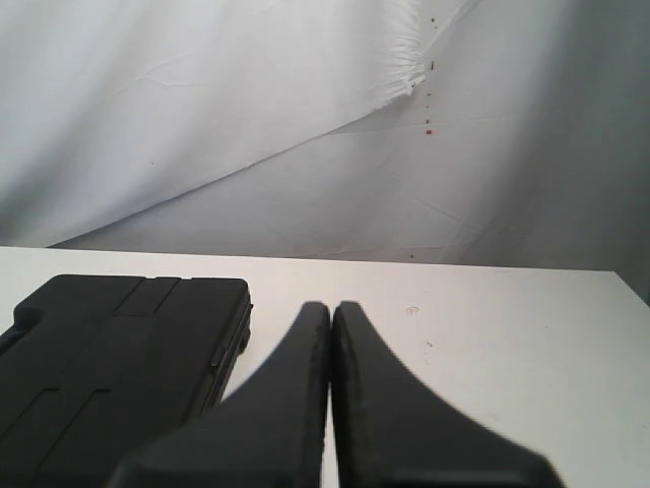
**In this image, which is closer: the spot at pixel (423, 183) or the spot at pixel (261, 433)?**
the spot at pixel (261, 433)

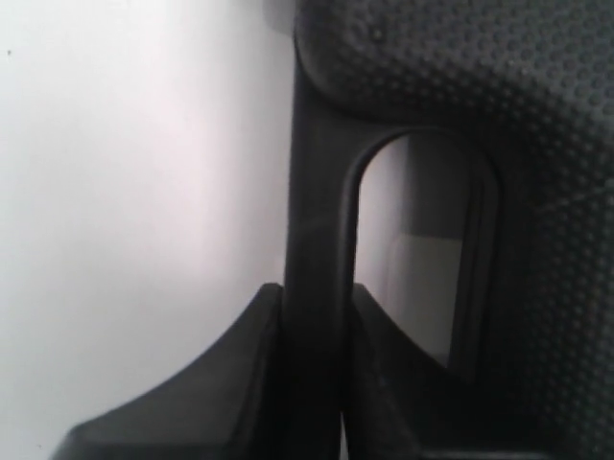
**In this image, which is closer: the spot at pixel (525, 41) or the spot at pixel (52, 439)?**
the spot at pixel (525, 41)

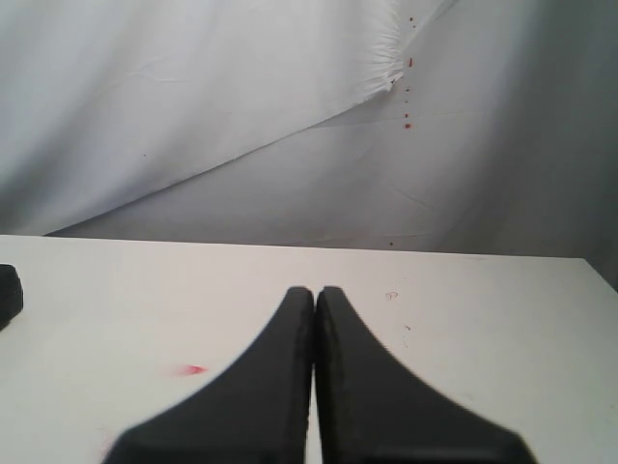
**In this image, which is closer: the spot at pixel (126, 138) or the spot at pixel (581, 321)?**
the spot at pixel (581, 321)

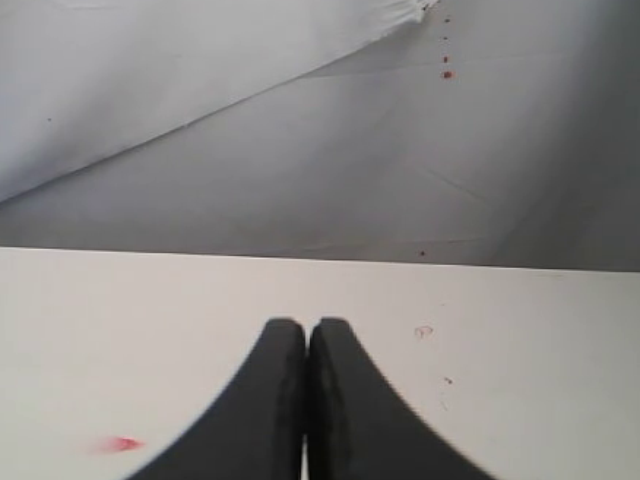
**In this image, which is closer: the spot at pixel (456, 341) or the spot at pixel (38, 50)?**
the spot at pixel (456, 341)

